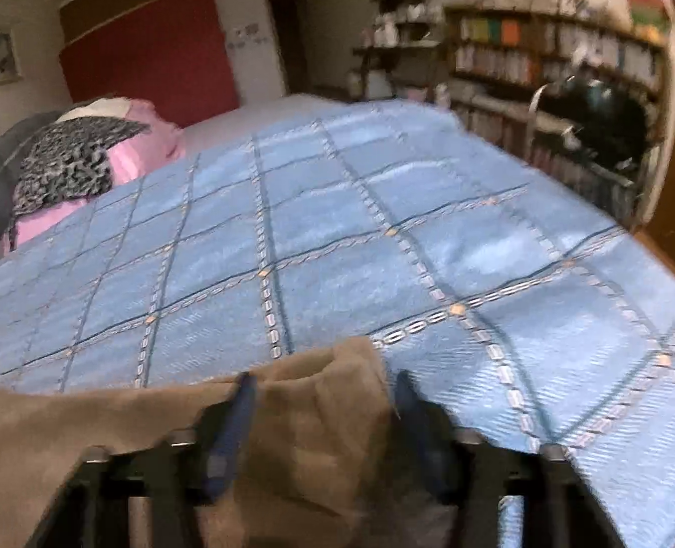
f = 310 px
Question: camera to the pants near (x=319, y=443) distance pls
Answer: 12.9 cm

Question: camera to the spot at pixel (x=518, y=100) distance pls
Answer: 157.5 cm

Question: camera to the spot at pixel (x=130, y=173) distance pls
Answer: 85.9 cm

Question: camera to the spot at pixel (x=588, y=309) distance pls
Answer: 17.6 cm

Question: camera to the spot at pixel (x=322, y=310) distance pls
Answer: 24.1 cm

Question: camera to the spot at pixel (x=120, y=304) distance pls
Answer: 29.9 cm

